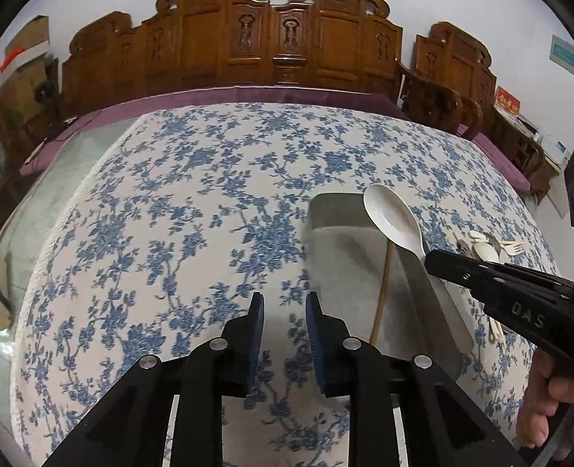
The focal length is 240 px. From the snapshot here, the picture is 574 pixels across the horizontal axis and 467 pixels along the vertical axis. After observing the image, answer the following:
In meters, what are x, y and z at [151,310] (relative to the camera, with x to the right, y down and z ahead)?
(-0.139, 0.078, 0.201)

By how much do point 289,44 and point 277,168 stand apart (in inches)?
39.16

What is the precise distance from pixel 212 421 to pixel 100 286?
0.260m

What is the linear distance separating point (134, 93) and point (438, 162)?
4.756 ft

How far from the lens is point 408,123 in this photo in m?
0.565

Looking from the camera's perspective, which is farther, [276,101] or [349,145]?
[276,101]

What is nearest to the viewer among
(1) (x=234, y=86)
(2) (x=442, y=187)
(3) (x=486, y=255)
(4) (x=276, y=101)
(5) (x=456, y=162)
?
(3) (x=486, y=255)

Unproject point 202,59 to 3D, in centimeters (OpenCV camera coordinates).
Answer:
(-42.7, -89.0, 90.0)

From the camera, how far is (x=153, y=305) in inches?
8.07

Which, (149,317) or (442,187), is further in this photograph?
(442,187)

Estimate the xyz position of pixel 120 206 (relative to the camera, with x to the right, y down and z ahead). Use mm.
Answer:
(-249, -42, 286)

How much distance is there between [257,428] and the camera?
14.4 cm

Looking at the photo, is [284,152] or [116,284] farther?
[284,152]

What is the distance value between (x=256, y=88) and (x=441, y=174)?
0.907 metres

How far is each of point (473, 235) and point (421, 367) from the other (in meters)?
0.354

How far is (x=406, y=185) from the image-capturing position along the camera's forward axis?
0.360m

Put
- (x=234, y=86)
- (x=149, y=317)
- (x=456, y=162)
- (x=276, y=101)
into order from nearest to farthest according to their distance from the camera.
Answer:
(x=149, y=317) → (x=456, y=162) → (x=276, y=101) → (x=234, y=86)

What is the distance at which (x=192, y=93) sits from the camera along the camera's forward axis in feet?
3.015

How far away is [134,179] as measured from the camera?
1.077ft

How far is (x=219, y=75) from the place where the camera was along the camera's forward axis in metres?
0.962

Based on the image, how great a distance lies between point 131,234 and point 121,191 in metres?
0.108

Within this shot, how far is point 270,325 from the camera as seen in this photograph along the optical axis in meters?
0.206

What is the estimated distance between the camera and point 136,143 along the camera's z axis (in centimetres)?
40.4
